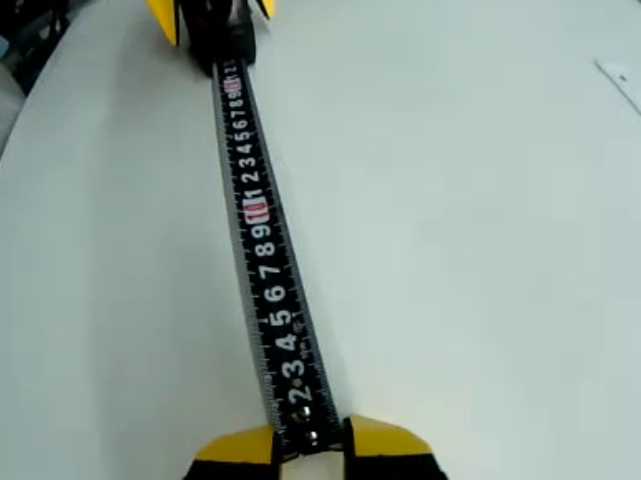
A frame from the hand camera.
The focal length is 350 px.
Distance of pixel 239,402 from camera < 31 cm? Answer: Yes
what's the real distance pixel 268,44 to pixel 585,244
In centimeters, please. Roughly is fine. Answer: 26 cm
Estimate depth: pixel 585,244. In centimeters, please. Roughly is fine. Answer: 15 cm
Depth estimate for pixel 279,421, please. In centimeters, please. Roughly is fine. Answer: 11 cm
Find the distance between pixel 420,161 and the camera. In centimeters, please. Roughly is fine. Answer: 18 cm
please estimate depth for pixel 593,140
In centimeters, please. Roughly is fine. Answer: 19 cm
